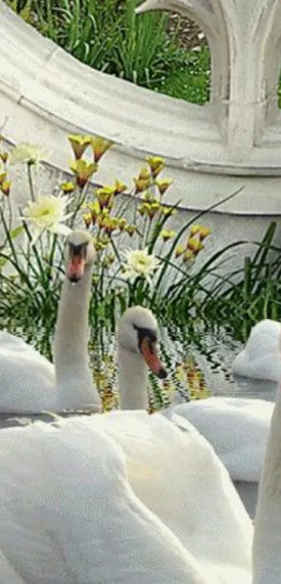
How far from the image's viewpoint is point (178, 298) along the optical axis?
21.8 feet

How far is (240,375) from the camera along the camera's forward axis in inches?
234

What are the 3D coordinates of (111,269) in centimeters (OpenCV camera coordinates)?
(-9, -7, 682)

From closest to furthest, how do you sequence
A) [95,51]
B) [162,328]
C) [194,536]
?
[194,536] < [162,328] < [95,51]

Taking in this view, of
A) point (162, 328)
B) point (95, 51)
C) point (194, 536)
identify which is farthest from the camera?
point (95, 51)

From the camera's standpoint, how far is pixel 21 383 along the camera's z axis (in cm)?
565

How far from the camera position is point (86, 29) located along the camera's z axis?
10367 mm

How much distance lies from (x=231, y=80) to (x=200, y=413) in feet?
6.81

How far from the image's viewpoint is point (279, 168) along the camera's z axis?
22.8ft

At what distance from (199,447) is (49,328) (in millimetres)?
2835

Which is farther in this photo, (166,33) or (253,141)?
(166,33)

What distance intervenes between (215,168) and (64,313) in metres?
1.54

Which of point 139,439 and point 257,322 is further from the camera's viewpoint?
point 257,322

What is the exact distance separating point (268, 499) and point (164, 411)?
173 cm

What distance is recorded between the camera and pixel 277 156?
6953 millimetres

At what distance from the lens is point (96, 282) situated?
6523 mm

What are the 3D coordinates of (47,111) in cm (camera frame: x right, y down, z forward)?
(-29, -56, 677)

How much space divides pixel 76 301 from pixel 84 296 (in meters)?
0.03

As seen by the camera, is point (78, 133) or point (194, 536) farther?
point (78, 133)

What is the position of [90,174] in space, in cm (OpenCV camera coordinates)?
(-14, -32, 602)

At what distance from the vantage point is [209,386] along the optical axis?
19.1 ft

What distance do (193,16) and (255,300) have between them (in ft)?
2.92

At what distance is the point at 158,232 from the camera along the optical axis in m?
6.62
